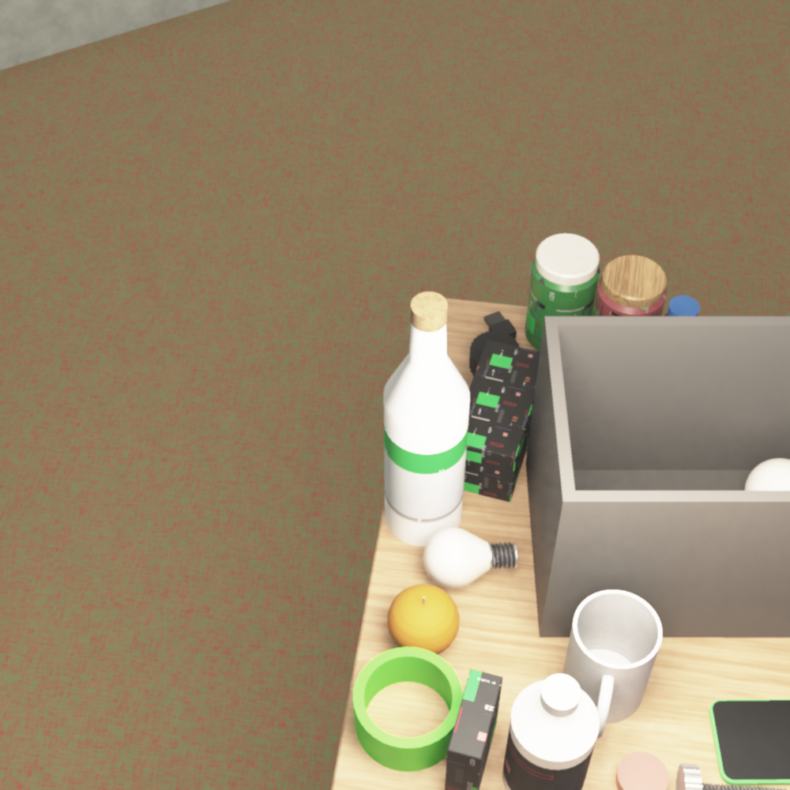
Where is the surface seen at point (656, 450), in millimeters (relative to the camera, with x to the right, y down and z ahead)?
(260, 55, 1287)

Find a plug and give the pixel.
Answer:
(500,324)

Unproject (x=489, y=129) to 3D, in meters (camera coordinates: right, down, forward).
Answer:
(0.228, -0.639, 3.116)

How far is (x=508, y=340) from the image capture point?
139.3 cm

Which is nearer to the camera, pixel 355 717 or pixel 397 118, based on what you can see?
pixel 355 717

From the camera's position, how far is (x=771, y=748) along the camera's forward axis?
1117mm

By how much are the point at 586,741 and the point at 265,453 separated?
5.097ft

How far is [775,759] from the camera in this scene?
1.11 meters

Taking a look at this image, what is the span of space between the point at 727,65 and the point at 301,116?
1090 mm

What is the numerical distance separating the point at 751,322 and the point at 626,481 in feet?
0.77

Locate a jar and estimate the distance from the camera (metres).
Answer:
(561, 282), 1.323 metres

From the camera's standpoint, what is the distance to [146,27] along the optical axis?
11.099 feet

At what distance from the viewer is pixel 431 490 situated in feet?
3.89

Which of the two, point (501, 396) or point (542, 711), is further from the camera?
point (501, 396)

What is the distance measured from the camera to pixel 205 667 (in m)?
2.21

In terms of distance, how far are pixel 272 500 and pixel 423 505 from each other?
49.43 inches

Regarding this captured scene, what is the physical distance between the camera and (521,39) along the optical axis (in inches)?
131.75

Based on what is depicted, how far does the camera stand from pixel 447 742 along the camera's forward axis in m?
1.10

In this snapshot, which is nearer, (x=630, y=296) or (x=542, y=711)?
(x=542, y=711)
